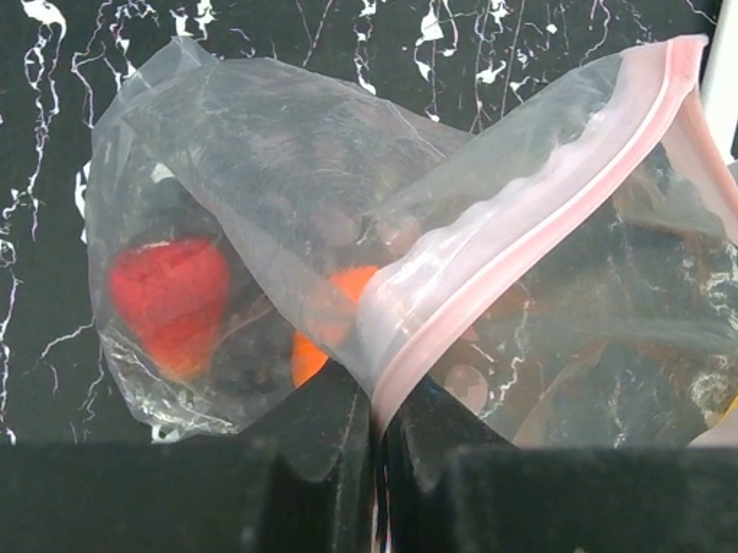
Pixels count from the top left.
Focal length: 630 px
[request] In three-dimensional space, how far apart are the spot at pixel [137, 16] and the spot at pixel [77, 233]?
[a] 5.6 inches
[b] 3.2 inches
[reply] [a]
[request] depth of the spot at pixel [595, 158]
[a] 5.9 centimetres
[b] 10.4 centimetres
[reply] [b]
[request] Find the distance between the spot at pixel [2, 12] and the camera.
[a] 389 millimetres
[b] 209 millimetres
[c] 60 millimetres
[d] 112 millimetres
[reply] [a]
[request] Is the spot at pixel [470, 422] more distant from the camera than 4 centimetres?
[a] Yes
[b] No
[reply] [a]
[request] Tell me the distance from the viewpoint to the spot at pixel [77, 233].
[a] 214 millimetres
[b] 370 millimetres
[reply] [b]
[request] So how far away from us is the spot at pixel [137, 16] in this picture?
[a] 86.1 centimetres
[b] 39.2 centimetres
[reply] [b]
